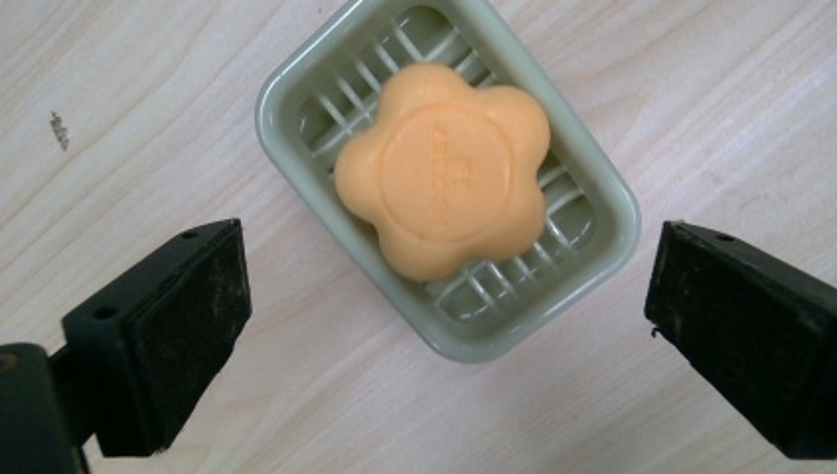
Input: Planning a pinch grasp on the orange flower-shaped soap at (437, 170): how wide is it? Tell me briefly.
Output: Somewhere near 57 millimeters.
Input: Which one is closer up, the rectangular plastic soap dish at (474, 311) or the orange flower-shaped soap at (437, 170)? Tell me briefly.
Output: Going with the orange flower-shaped soap.
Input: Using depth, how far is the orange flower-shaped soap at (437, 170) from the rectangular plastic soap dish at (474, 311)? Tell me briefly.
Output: Around 63 millimeters.
